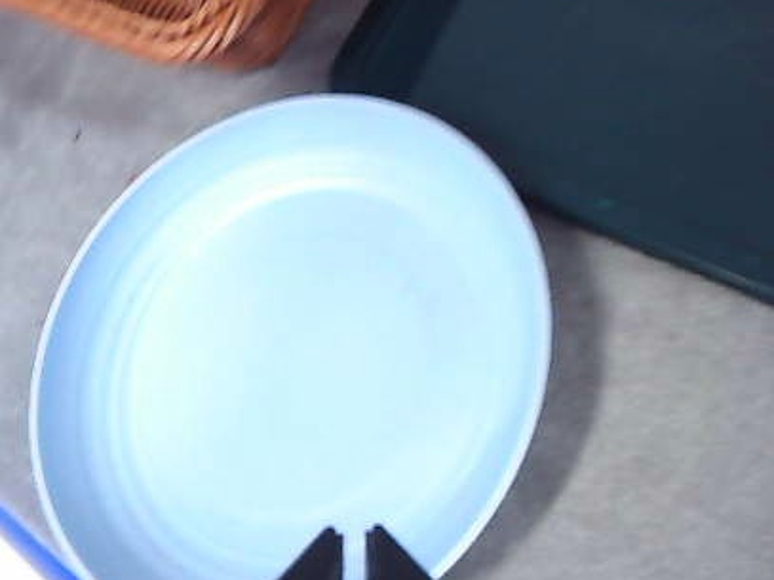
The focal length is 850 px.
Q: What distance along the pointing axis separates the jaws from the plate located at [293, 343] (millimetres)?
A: 195 mm
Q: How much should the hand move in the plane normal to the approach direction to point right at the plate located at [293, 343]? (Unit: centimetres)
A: 2.2 cm to the left; 4.3 cm down
